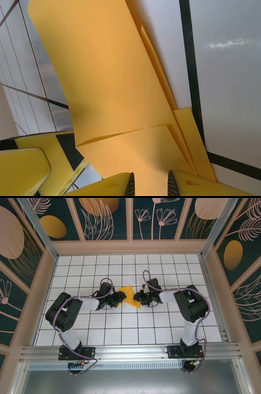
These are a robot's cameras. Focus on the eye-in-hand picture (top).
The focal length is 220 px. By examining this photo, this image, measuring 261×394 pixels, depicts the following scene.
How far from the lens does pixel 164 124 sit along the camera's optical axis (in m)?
0.086

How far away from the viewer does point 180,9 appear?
0.068 meters

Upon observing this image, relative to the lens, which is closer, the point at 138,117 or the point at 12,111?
the point at 138,117

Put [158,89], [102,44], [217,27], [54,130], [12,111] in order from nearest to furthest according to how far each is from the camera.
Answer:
[217,27], [158,89], [102,44], [54,130], [12,111]

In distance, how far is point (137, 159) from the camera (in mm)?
108

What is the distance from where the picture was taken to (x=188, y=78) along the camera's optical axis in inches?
2.88

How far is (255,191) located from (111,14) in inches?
3.25

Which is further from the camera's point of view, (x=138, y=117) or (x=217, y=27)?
(x=138, y=117)

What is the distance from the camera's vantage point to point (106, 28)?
3.85 inches

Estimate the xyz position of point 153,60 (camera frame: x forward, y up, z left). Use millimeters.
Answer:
(82, 14, -9)

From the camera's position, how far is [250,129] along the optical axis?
2.36 inches

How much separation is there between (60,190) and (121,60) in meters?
0.110

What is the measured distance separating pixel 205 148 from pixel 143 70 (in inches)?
1.46

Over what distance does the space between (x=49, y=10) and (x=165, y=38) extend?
9.1 cm

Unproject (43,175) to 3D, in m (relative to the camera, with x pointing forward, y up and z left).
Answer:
(0.116, -0.040, 0.044)

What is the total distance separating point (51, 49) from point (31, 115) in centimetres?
23.5

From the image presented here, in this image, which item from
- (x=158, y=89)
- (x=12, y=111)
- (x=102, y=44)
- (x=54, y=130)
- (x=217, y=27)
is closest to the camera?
(x=217, y=27)

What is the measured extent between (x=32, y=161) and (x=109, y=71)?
60mm

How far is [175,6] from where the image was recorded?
0.227ft

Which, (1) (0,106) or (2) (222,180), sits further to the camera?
(1) (0,106)

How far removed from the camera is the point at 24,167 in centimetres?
11.1

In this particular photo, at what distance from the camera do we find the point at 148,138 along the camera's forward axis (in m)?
0.095

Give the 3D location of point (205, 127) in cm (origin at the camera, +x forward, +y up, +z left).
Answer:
(7.3, -1.0, -2.6)
